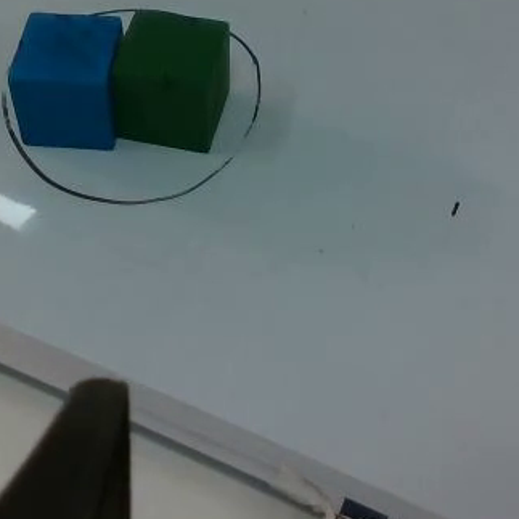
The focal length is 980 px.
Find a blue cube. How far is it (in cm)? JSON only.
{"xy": [60, 74], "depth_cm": 47.0}
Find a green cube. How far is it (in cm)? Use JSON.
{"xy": [169, 71], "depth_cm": 46.6}
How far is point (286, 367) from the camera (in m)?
0.418
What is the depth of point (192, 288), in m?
0.447
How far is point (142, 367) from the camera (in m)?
0.422
